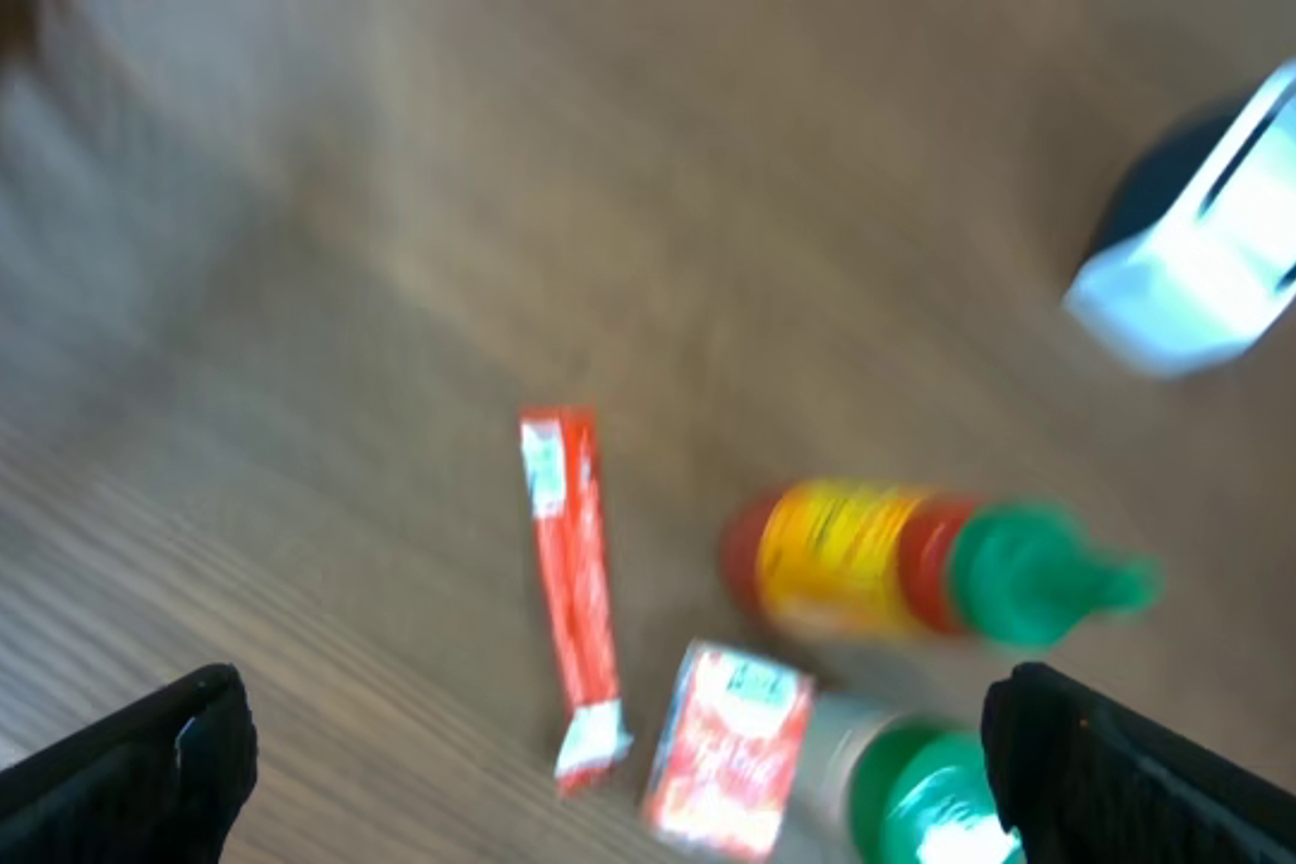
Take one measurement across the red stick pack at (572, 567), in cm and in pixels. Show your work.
Actual span ≈ 15.1 cm
Endpoints: (556, 409), (595, 779)
Span in pixels = sqrt((595 - 556)^2 + (779 - 409)^2) = 372 px
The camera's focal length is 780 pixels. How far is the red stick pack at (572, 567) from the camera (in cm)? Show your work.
Distance from the camera = focal length * actual span / span in pixels = 780 * 15.1 / 372 = 31.7 cm
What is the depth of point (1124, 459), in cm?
43.8
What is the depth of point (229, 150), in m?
0.304
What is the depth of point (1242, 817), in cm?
6.1
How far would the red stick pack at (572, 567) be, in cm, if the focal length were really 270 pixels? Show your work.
Distance from the camera = focal length * actual span / span in pixels = 270 * 15.1 / 372 = 11.0 cm
